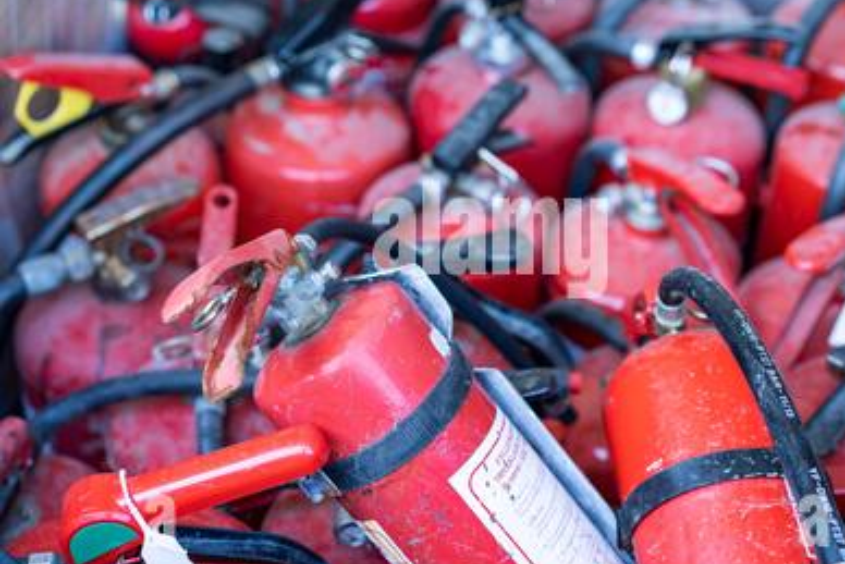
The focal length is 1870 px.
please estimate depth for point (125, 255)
I'd estimate 173 centimetres.
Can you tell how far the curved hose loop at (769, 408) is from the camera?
Somewhere near 126 centimetres.
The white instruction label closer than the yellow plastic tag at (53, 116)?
Yes
